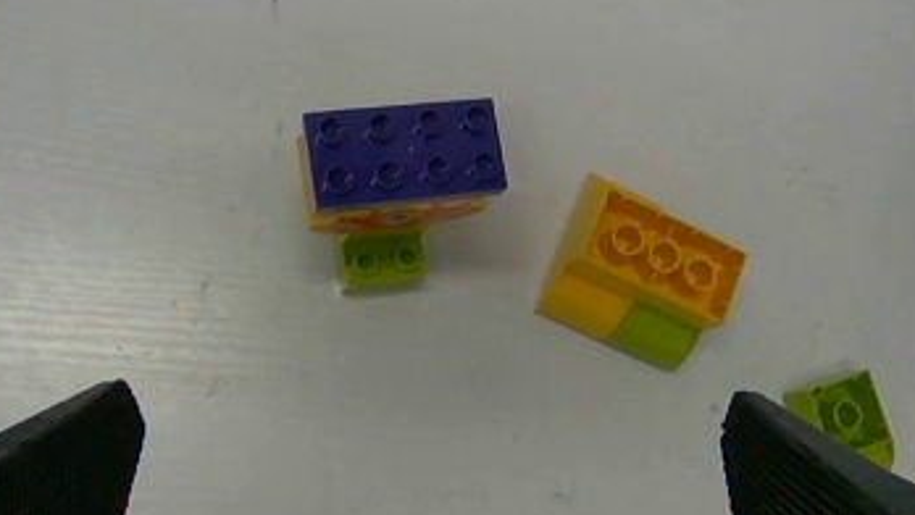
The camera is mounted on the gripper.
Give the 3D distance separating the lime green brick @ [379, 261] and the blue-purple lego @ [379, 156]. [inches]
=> 3 inches
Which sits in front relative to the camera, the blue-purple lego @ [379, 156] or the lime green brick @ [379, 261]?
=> the blue-purple lego
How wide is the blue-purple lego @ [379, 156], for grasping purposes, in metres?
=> 0.03 metres
